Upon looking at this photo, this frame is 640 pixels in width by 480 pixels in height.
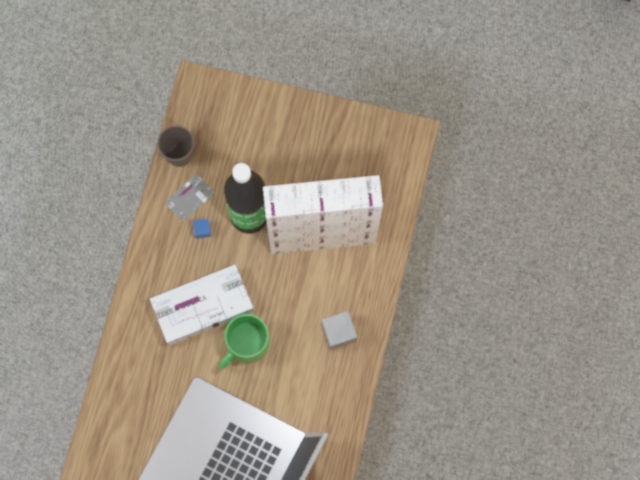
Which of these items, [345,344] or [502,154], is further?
[502,154]

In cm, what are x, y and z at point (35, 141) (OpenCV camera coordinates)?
(-71.6, -24.8, 346.4)

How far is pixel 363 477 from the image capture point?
327.3 cm

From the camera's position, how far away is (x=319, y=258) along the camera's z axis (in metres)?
2.665

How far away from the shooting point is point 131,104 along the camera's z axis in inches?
137.31

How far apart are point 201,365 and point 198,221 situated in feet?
0.907

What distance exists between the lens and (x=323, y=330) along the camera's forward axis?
263.0 centimetres

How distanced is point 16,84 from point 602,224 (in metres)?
1.519

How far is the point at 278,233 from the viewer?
250.8 centimetres

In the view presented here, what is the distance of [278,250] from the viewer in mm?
2641

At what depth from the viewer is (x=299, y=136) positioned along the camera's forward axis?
2.722m

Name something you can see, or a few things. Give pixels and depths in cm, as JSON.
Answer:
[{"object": "box", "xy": [323, 214], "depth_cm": 240.7}]

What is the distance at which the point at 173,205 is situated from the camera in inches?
105.80

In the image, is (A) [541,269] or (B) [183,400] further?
(A) [541,269]

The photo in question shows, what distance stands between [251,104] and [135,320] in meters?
0.487

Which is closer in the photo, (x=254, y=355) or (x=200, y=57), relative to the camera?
(x=254, y=355)

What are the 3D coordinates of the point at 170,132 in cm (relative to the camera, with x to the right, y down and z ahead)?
(-28.9, -20.8, 266.0)

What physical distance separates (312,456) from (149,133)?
1353mm
